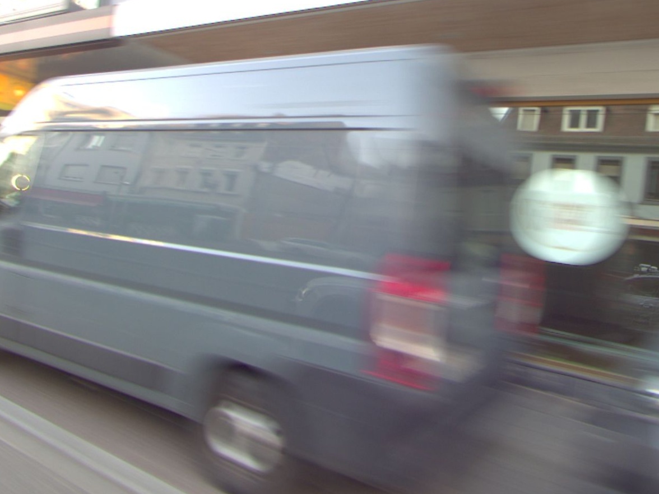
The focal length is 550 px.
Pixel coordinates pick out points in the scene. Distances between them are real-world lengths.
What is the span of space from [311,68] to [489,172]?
1.23m

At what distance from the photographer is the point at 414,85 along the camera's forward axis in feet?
8.53

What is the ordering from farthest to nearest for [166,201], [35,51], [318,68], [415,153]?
[35,51], [166,201], [318,68], [415,153]

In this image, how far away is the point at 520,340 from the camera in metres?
4.04

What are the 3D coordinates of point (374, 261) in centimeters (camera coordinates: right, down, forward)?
(21, 7, 258)

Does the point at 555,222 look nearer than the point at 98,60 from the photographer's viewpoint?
Yes

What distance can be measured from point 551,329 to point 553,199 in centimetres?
604

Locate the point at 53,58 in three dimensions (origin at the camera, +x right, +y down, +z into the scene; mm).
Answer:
(-4376, -2900, 9211)

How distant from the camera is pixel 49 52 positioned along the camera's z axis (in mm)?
8649

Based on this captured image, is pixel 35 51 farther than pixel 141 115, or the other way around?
pixel 35 51

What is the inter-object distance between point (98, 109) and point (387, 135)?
2327 mm

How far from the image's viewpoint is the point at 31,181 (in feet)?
14.1

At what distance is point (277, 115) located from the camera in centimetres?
300

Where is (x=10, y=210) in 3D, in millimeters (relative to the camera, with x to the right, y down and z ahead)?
(-2417, -270, 4430)

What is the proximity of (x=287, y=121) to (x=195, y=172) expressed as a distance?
693 millimetres

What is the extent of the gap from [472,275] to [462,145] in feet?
2.41

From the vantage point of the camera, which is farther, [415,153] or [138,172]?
[138,172]

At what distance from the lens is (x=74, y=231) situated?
155 inches

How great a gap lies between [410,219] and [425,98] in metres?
0.55

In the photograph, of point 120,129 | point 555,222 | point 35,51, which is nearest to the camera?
point 120,129

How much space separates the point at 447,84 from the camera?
280 centimetres

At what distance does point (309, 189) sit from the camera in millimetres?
2805

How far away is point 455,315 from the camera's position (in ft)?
9.78
